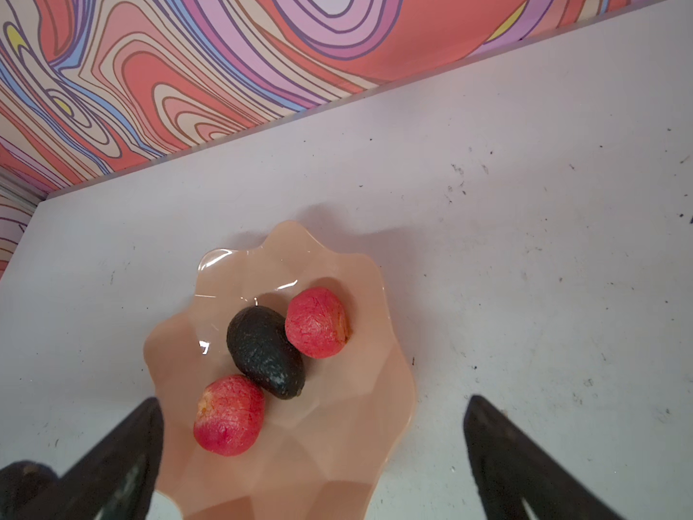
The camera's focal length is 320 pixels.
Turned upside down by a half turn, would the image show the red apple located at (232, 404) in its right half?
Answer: yes
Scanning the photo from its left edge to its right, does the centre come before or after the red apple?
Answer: after
